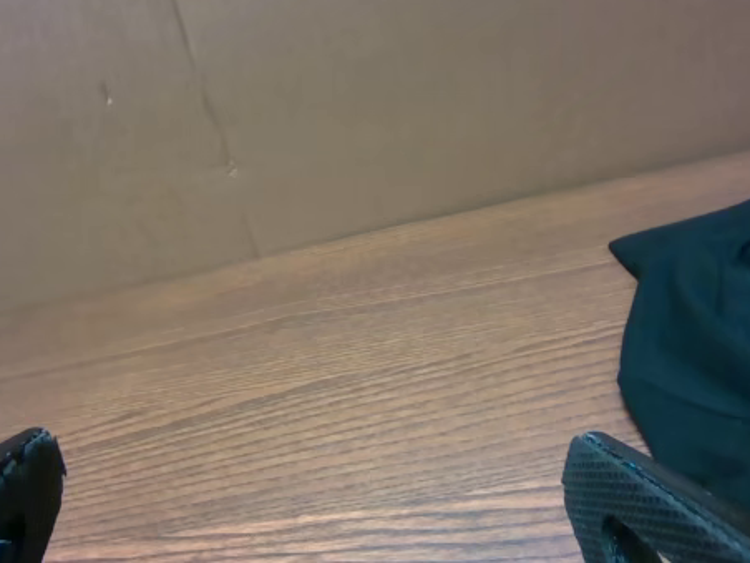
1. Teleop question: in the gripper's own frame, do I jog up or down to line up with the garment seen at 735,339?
down
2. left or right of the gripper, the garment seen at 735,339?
right
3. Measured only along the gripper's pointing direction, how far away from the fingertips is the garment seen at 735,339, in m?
0.200
